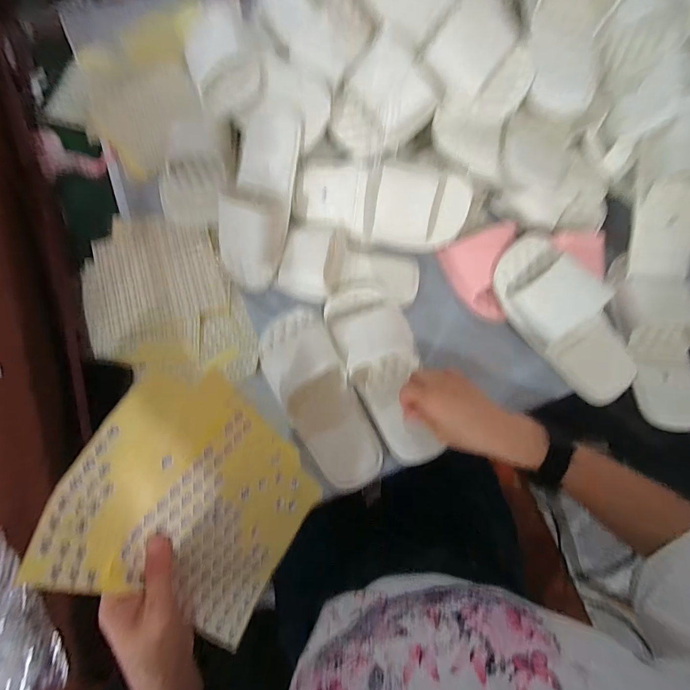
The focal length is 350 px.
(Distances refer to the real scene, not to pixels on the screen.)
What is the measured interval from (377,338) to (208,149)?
0.380 metres

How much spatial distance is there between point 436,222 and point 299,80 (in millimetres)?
243

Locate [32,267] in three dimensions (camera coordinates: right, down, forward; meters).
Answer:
(-0.391, -0.096, 0.435)

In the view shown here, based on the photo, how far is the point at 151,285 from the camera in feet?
1.622

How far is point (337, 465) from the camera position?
1.412ft

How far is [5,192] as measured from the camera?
16.82 inches

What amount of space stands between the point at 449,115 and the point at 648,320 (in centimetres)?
37.2

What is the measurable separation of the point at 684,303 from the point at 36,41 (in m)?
1.149

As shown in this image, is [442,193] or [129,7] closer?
[442,193]

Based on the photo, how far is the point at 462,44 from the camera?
0.399m

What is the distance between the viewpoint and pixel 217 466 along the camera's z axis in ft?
1.112

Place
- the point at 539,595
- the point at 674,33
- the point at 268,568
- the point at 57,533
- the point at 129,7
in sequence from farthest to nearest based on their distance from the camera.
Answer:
the point at 129,7
the point at 539,595
the point at 674,33
the point at 268,568
the point at 57,533

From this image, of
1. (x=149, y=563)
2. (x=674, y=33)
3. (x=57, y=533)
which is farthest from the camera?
(x=674, y=33)

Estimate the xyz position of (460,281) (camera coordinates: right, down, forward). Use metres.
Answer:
(0.159, -0.087, 0.477)

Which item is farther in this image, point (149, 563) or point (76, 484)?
point (149, 563)

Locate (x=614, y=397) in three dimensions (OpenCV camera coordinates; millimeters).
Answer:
(354, 69, 457)

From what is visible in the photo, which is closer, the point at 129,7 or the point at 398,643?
the point at 398,643

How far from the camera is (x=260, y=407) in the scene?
1.483ft

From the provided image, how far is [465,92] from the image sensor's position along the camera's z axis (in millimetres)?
413

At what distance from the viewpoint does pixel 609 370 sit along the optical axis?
452 mm

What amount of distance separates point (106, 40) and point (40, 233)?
419 millimetres

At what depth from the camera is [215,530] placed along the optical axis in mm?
337

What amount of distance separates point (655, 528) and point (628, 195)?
41.0 centimetres
